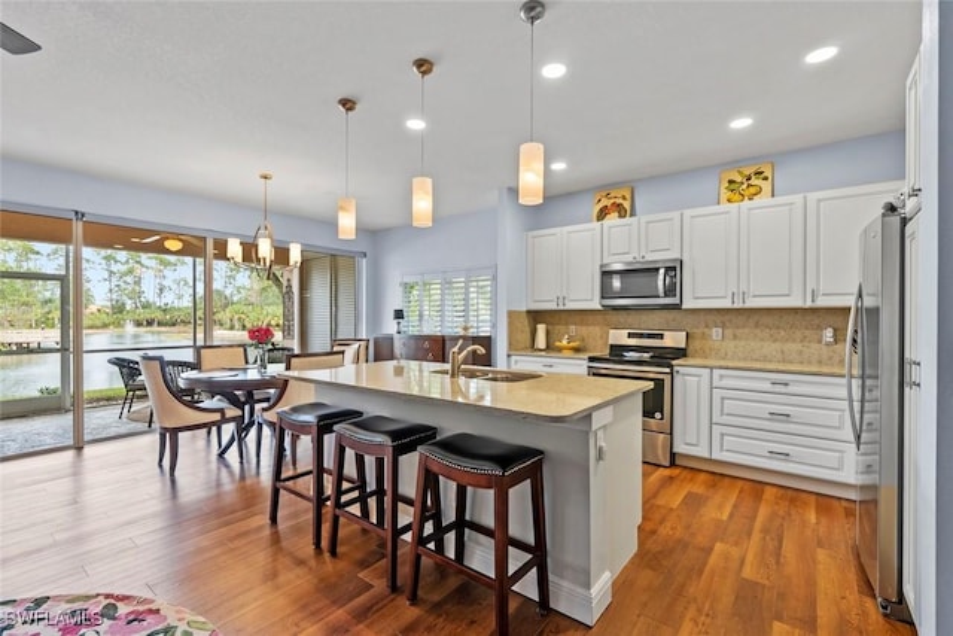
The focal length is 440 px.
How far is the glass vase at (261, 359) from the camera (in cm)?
409.8
